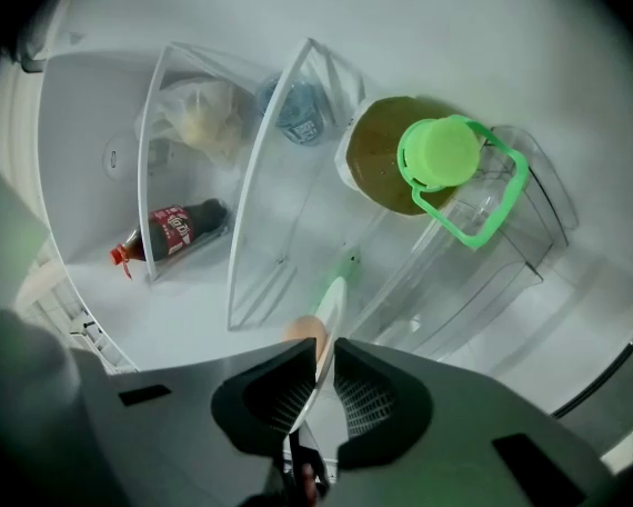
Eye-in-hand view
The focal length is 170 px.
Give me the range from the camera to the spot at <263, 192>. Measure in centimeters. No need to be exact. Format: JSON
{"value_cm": 44}

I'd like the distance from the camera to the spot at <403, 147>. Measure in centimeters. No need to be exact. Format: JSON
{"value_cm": 7}

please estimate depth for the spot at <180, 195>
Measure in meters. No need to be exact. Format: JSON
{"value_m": 0.45}

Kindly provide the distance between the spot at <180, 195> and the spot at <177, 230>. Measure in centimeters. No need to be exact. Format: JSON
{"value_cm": 24}

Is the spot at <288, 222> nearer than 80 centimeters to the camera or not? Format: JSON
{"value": true}

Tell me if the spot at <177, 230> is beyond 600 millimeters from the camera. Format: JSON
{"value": false}

